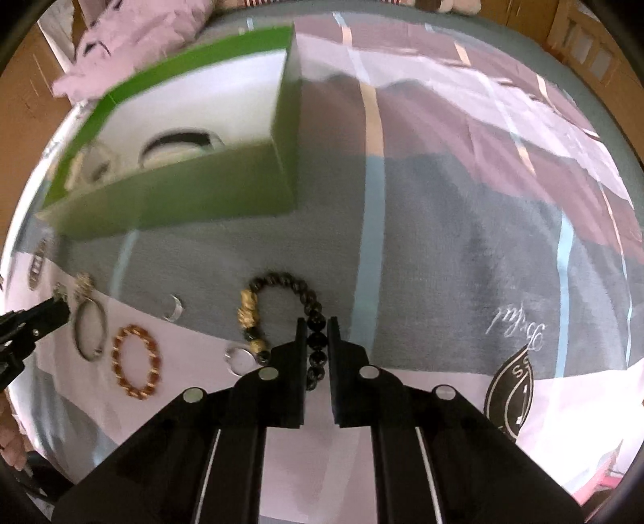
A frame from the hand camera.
Of the two, the surface at (489, 176) and the surface at (217, 401), which is closest to the camera?
A: the surface at (217, 401)
B: the surface at (489, 176)

A

Any idea how far the surface at (151, 225) is from the surface at (217, 401)?
A: 37 centimetres
B: 17 centimetres

B

How far does the surface at (285, 200) lie from the point of view of this shot?
A: 8 centimetres
B: 16 centimetres

B

Distance of the surface at (218, 284) from the lens?
A: 16 centimetres
B: 9 centimetres
C: 5 centimetres
D: 29 centimetres

A

